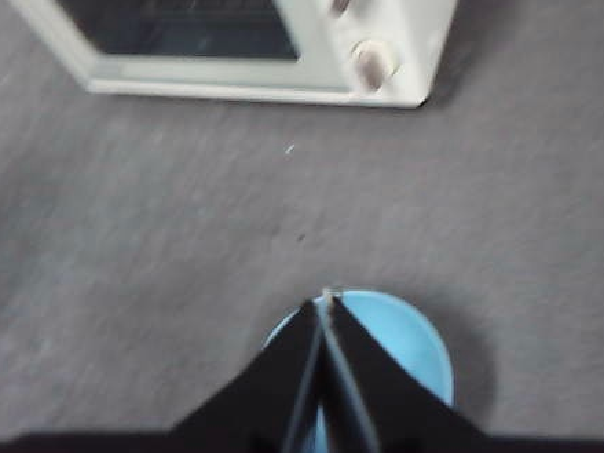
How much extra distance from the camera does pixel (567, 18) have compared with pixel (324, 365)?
41.8 cm

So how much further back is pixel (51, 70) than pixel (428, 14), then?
26.5 cm

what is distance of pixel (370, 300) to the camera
41.5 cm

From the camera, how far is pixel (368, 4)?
42.1 cm

